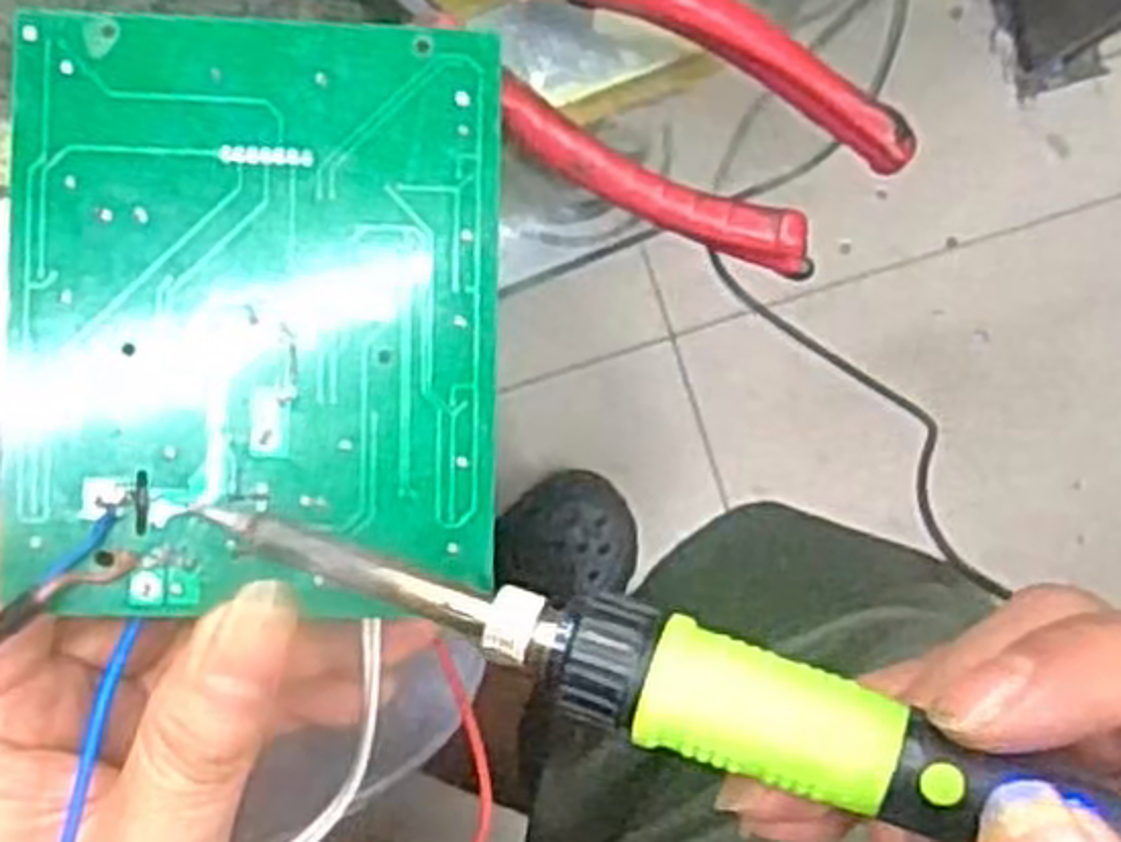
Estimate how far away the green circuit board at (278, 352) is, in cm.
26.3
